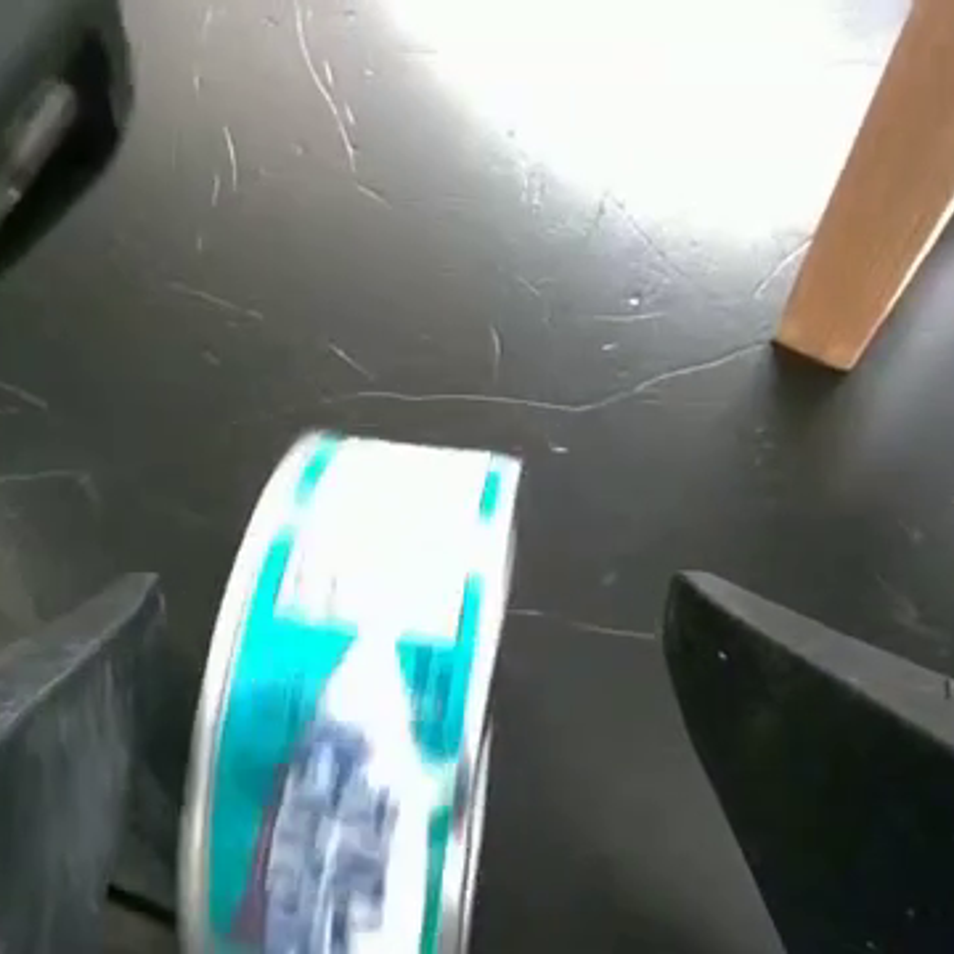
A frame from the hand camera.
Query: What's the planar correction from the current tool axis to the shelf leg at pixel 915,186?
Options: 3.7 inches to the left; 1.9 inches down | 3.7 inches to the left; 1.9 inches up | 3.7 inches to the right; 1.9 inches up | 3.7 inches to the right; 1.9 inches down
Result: 3.7 inches to the right; 1.9 inches up
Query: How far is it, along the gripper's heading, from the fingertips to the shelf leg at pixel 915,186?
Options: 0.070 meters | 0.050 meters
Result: 0.070 meters
